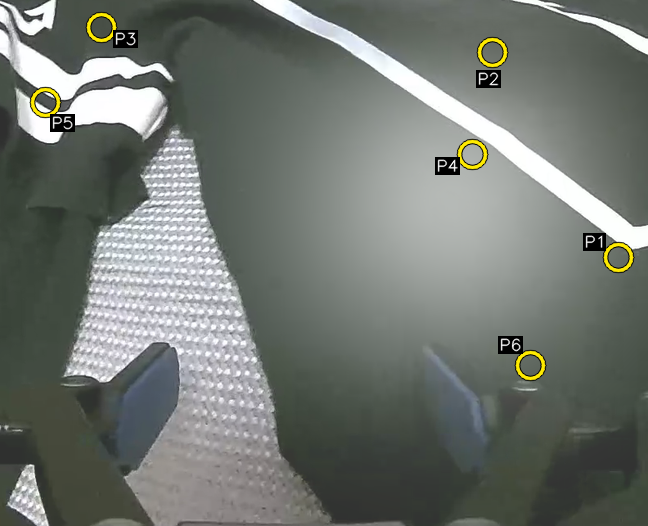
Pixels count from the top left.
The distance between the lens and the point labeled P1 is 15.7 centimeters.
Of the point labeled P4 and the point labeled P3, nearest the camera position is the point labeled P4.
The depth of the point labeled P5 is 25.0 centimeters.
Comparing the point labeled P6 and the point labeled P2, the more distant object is the point labeled P2.
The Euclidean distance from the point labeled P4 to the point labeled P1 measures 5.6 centimeters.
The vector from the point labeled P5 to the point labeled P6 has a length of 22.6 centimeters.
